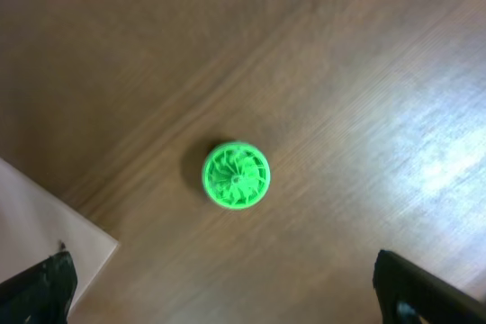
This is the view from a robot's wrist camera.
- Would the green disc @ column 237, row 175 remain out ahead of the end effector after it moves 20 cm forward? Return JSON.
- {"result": false}
